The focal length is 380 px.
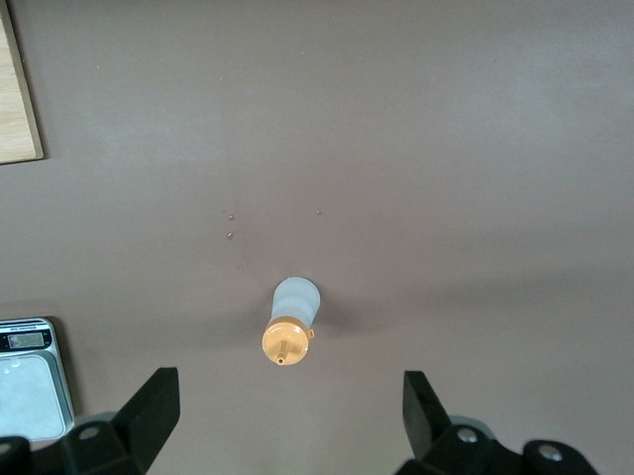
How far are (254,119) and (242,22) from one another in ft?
0.422

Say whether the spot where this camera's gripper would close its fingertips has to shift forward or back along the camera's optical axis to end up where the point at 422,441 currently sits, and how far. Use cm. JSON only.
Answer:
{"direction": "back", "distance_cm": 4.1}

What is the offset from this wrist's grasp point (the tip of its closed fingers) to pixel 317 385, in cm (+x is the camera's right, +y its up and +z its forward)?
(0.8, -17.6, 45.1)

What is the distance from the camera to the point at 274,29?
51.9 cm

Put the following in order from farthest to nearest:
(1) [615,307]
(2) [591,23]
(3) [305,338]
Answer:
(1) [615,307], (2) [591,23], (3) [305,338]

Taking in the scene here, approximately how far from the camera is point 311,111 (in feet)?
1.762

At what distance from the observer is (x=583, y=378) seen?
0.599 m

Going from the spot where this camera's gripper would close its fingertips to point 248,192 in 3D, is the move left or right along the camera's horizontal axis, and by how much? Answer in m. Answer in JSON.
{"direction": "left", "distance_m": 0.093}

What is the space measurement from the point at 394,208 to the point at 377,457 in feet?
1.373

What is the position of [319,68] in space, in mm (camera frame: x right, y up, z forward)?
(0, 235, 526)

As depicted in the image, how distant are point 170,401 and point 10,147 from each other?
0.595 metres

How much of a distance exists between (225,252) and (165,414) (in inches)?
17.71

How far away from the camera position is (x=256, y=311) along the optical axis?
1.950ft

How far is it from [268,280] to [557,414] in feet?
1.676

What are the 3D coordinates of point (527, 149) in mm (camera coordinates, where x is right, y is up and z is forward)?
(294, 126, 538)

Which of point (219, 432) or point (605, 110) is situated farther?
point (219, 432)

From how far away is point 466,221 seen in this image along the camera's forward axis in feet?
1.835

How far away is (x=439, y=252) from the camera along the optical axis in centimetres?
56.9

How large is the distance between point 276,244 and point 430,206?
232mm

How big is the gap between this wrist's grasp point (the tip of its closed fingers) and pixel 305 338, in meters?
0.273

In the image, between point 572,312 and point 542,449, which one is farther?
point 572,312

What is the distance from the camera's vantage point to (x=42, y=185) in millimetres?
568

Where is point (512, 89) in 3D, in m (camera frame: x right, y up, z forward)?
(0.266, 0.206, 0.524)

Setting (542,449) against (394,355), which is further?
(394,355)

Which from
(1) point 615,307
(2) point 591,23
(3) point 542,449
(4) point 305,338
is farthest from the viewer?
(1) point 615,307

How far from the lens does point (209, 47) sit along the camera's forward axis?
1.724ft

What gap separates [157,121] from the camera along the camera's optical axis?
1.790 ft
